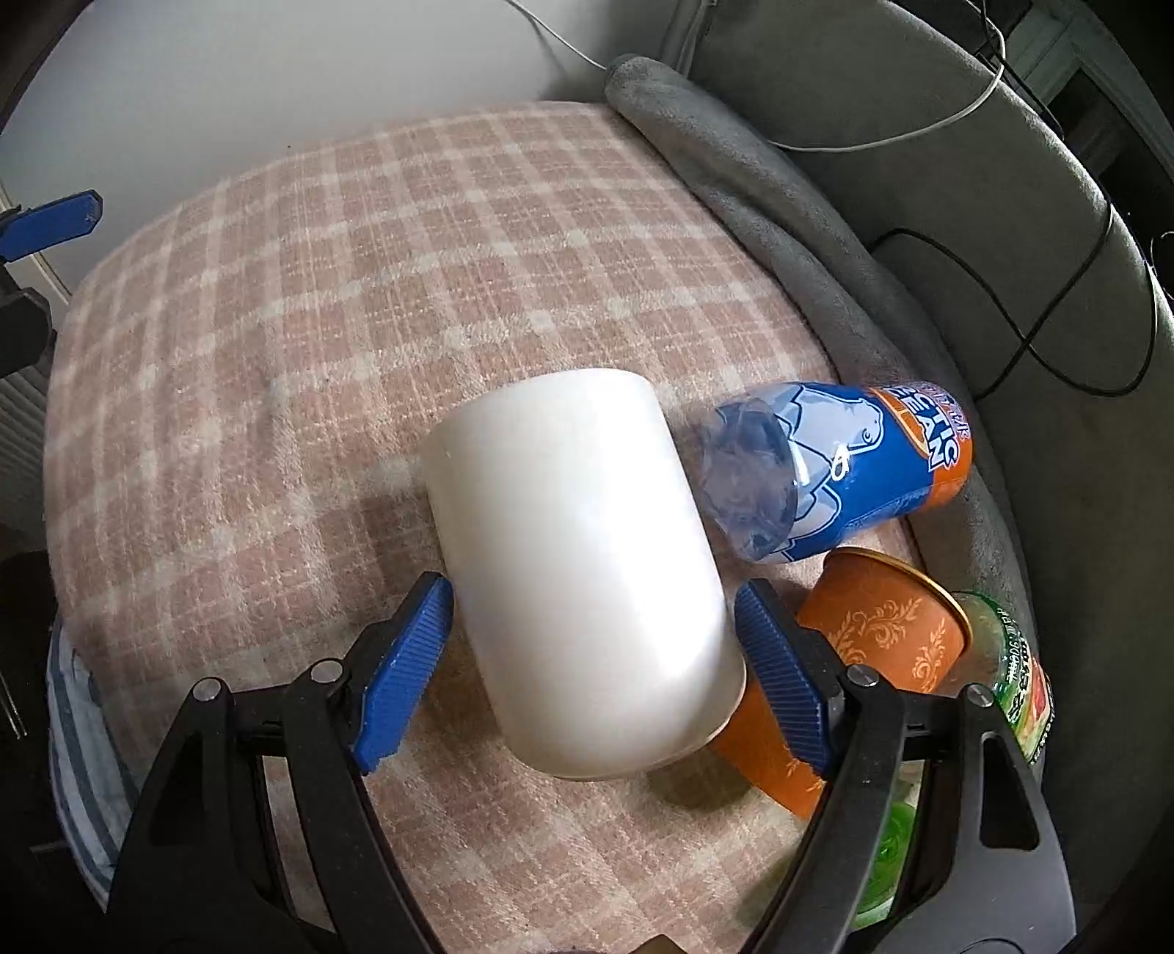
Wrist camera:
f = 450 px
Query: Would a gripper moving from the white cup at x=569, y=525 to the orange patterned cup at x=886, y=617 need to go rightward in the frame?
Result: yes
Query: Which side of the orange patterned cup at x=886, y=617, right or left from the camera's view, can a gripper come in from sideways with no risk of bumping the white cup at x=569, y=525?
Result: right
